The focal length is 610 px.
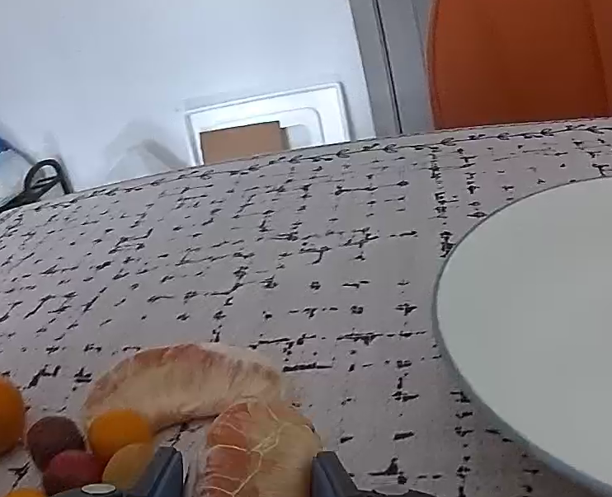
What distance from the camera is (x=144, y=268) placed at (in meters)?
0.37

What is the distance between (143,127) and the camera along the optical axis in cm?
180.1

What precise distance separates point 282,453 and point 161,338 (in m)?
0.18

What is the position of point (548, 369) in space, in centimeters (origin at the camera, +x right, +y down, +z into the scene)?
(8.8, 4.2, 20.8)

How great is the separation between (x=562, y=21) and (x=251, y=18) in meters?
1.10

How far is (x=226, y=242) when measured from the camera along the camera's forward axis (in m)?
0.37

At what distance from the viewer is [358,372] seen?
0.24 metres

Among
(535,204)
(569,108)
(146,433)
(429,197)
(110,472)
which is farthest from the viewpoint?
(569,108)

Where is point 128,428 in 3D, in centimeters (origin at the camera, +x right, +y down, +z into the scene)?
(-6.4, 6.5, 21.0)

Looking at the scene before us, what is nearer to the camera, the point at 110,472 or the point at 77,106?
the point at 110,472

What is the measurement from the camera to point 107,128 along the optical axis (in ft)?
5.94

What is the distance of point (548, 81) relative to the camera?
669 millimetres

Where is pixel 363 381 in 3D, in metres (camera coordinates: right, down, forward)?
(0.023, 0.051, 0.237)

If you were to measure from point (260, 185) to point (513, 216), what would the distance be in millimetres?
240

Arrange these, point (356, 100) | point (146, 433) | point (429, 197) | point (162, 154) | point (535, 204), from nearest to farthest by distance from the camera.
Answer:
point (146, 433)
point (535, 204)
point (429, 197)
point (356, 100)
point (162, 154)

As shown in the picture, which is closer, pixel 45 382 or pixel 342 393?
pixel 342 393

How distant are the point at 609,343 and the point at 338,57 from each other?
1.52 m

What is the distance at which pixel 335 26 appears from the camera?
1597 millimetres

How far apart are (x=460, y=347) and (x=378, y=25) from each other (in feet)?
4.99

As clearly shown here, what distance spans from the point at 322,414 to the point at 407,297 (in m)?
0.08

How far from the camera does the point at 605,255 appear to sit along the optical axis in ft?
0.83

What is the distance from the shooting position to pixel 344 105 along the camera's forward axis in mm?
1678

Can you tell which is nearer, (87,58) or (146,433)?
(146,433)
